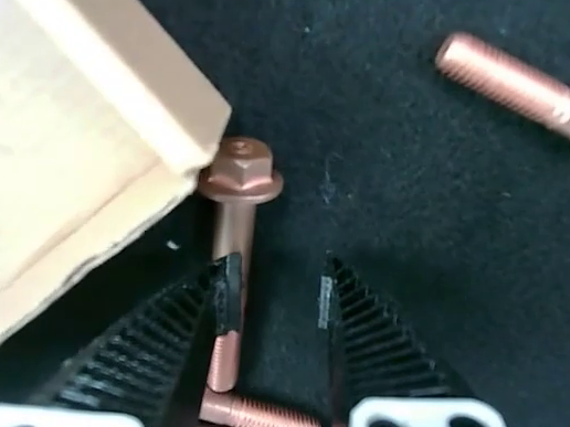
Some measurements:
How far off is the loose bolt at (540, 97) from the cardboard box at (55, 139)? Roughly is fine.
11 centimeters

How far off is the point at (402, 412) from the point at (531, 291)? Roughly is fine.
7 centimeters

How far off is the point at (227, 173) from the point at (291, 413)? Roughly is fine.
8 centimeters

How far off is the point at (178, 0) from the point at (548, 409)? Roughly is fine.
15 centimeters

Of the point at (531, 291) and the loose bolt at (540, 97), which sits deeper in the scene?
the point at (531, 291)

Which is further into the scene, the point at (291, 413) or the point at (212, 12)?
the point at (291, 413)

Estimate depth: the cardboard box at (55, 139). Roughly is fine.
12 centimeters

